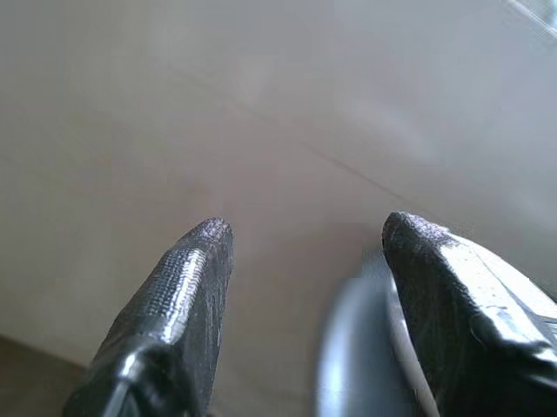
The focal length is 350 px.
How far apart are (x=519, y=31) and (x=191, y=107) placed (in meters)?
0.385

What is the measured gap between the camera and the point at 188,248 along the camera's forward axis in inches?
3.00

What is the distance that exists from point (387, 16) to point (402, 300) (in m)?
0.381

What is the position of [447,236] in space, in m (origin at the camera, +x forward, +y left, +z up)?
(0.079, -0.038, -0.007)

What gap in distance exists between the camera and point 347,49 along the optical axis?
0.404m

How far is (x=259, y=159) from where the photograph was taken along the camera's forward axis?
19.09 inches

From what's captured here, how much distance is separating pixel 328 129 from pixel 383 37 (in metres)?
0.122

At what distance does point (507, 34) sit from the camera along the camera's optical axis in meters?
0.382

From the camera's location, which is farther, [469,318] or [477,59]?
[477,59]

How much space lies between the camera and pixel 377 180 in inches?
19.06

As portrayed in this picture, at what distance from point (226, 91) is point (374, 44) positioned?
0.603ft

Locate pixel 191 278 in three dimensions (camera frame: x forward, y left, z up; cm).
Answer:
(6.8, 1.7, -1.4)

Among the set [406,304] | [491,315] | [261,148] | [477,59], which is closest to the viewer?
[491,315]

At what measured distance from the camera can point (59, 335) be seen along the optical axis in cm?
87.4

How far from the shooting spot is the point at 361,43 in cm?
39.9

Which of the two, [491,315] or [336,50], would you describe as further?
[336,50]

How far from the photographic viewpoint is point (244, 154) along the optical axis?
483mm

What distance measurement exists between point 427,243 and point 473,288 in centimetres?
1.6

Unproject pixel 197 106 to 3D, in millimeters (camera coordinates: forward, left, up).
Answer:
(456, 108, 126)

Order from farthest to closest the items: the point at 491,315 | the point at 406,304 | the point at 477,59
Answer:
the point at 477,59
the point at 406,304
the point at 491,315

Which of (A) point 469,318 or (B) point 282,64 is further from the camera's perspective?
(B) point 282,64

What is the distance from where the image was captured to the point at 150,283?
0.067m

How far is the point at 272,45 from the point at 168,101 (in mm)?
153
